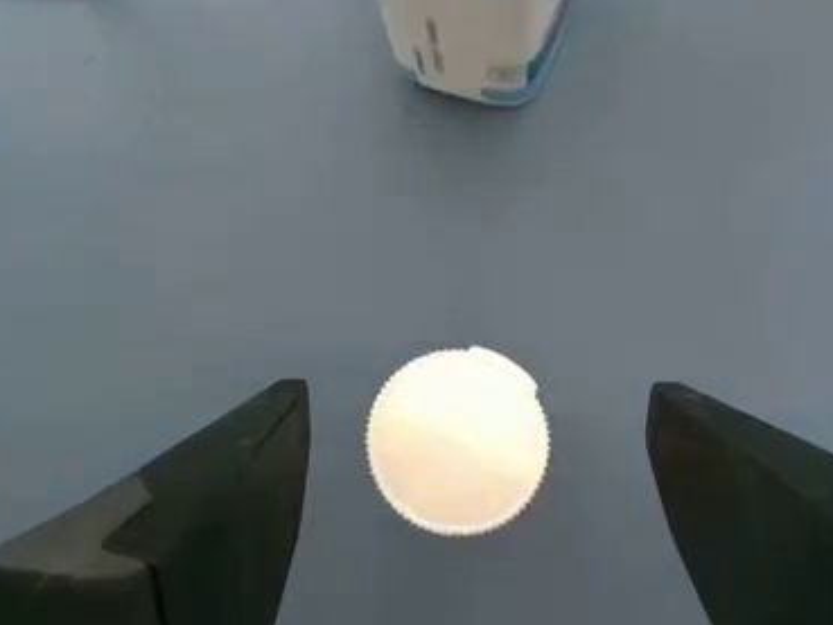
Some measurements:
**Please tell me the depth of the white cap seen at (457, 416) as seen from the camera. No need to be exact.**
10 centimetres

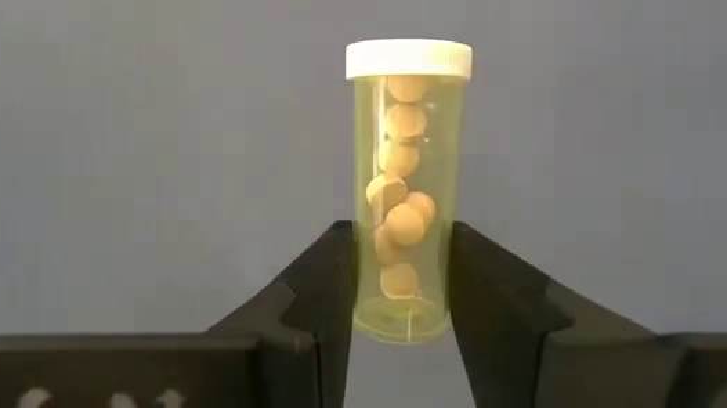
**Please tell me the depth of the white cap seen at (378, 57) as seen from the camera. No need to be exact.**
9 centimetres

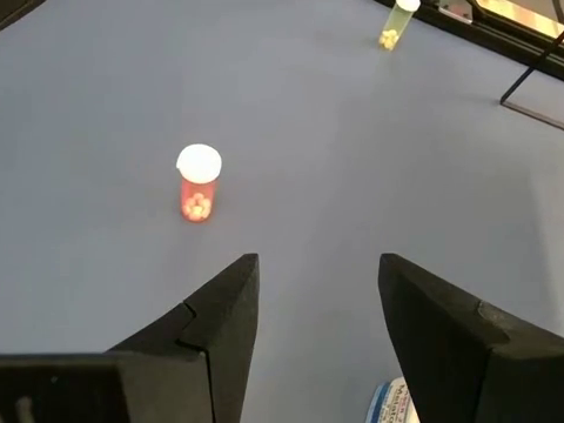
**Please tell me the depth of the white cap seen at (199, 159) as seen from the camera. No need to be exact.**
24 centimetres

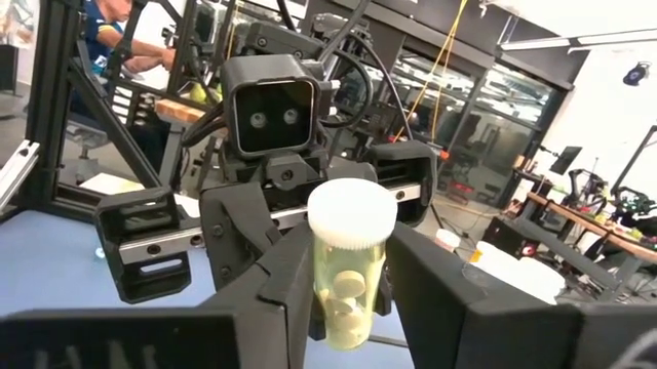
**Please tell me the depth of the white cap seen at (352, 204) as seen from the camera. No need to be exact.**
10 centimetres

